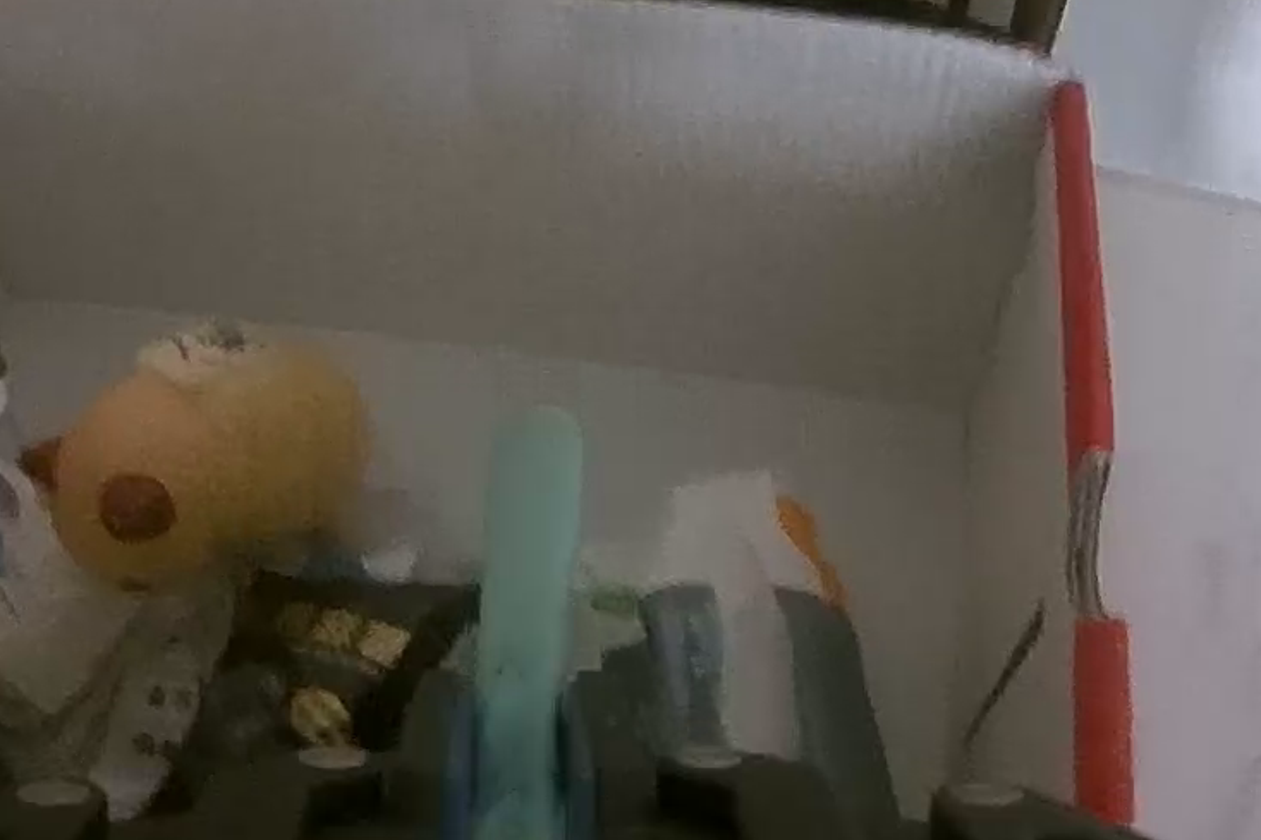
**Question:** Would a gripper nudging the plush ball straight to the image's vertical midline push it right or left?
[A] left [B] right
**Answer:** B

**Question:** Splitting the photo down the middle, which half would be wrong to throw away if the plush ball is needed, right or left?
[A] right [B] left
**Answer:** B

